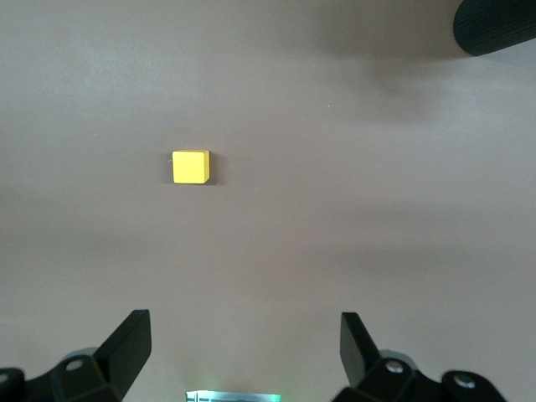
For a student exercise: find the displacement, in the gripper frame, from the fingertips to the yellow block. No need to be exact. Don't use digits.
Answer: Left: eleven centimetres, up: eight centimetres, forward: thirty-five centimetres.
